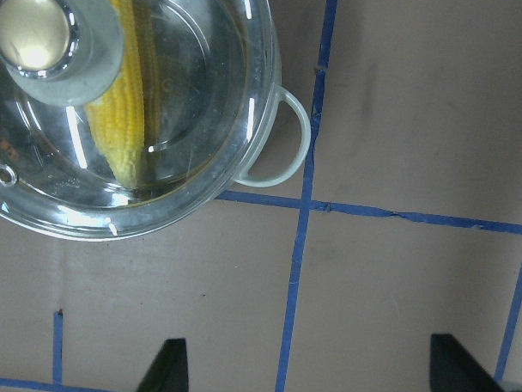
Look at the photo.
Tell me the end-effector-frame translation to the corn at (115, 114). Answer in a sentence.
=> My fingers reach the corn at (115, 114) once I move 0.135m to the left, 0.110m up and 0.151m forward.
